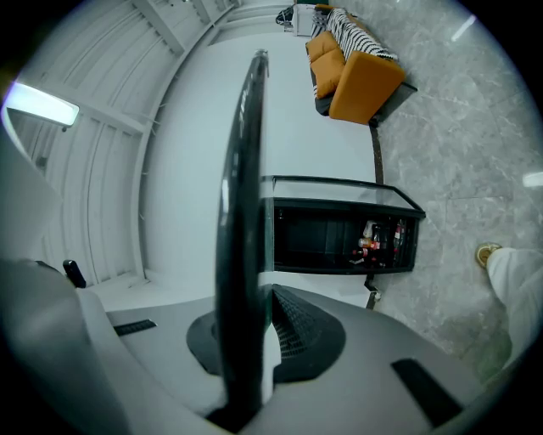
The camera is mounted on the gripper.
Quick one: depth of the fridge at (339, 234)? A rough figure will do.
Answer:
907 millimeters
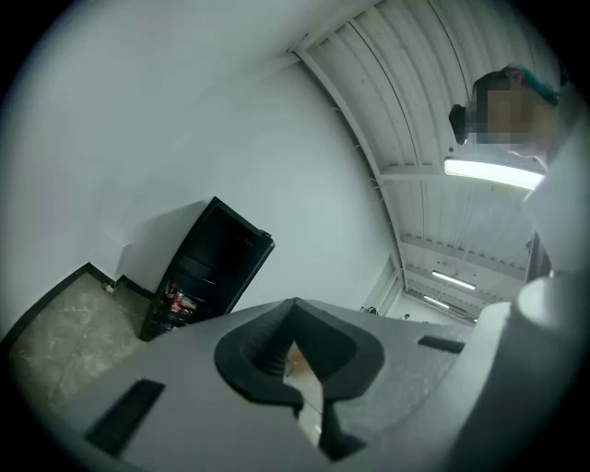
Quick one: depth of the spot at (389, 176)? A rough figure will do.
Answer:
1669 millimeters
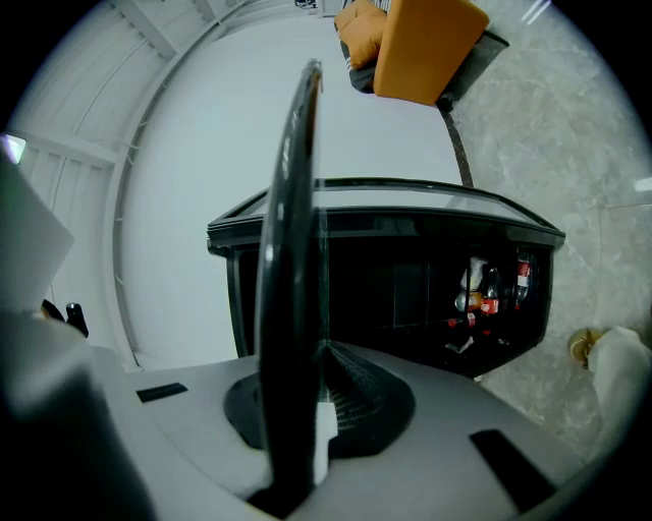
Quick one: depth of the shelf at (397, 285)? A rough figure will do.
Answer:
547 millimeters
